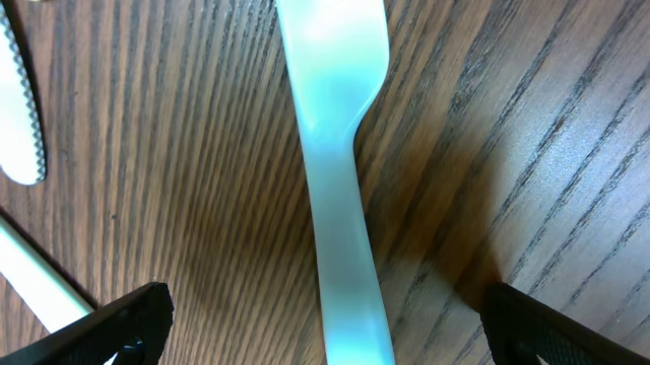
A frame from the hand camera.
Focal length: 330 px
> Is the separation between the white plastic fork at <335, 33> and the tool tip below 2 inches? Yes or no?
No
